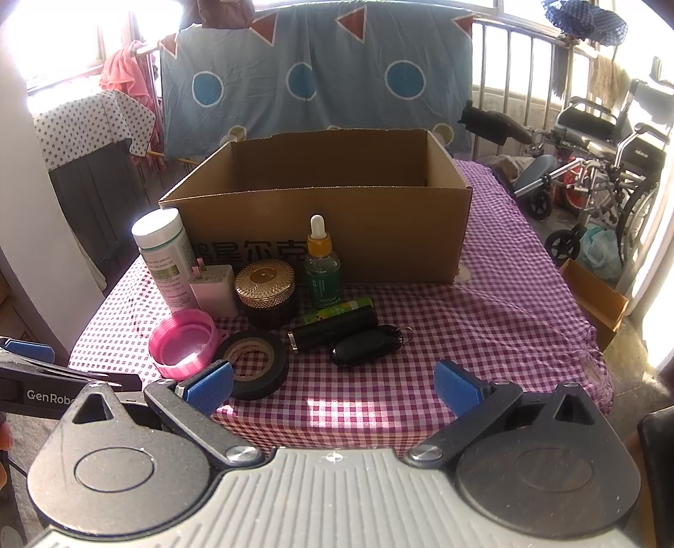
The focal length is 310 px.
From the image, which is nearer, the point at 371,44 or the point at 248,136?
the point at 371,44

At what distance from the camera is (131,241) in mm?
1154

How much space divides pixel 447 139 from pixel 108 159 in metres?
1.584

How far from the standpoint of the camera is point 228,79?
130.4 centimetres

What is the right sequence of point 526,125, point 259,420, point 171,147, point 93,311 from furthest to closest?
point 171,147 → point 526,125 → point 93,311 → point 259,420

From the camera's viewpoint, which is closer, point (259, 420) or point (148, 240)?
point (259, 420)

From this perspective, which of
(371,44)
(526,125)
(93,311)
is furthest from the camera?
(526,125)

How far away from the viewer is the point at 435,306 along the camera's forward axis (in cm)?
28.6

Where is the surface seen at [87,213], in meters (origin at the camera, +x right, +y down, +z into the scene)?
(-0.920, -0.274, 0.884)

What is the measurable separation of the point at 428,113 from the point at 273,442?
1.601m

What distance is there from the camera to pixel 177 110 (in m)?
1.402

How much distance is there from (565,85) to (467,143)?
2.509 feet

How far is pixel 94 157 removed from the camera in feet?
2.779

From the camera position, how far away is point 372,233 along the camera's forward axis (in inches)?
10.89

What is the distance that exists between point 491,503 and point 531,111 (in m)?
1.933

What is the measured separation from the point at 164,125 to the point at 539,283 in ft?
6.293

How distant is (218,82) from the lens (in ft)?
4.316

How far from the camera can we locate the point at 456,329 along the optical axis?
26.3 centimetres

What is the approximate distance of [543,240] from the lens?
3.720ft

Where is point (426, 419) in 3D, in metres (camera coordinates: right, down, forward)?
(0.066, 0.094, 0.204)

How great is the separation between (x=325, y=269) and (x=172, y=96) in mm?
1758

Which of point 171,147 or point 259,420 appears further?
point 171,147

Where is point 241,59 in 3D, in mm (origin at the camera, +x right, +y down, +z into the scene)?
(-469, -1153, 1235)
